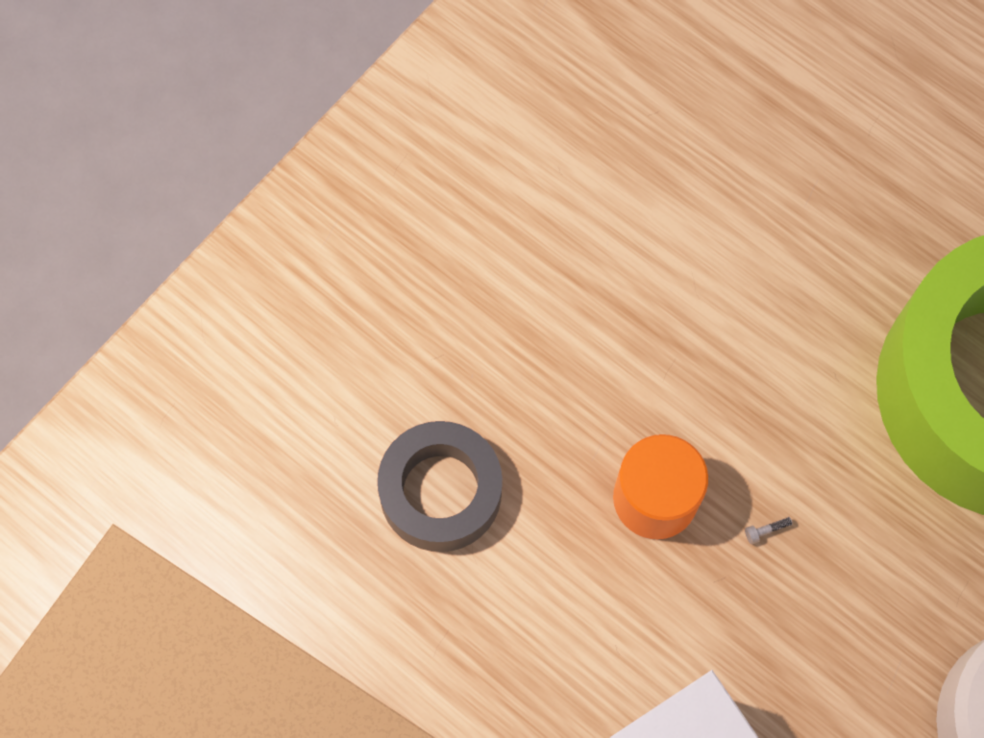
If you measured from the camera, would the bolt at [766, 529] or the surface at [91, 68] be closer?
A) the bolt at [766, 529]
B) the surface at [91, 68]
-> A
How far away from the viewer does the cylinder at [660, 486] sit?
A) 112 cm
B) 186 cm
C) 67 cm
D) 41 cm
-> C
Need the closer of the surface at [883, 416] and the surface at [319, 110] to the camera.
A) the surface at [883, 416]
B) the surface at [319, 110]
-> A
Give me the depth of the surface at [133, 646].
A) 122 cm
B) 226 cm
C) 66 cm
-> C
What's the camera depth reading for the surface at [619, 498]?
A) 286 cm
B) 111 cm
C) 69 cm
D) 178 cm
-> C
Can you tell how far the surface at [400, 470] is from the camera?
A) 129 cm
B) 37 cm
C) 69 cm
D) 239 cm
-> C
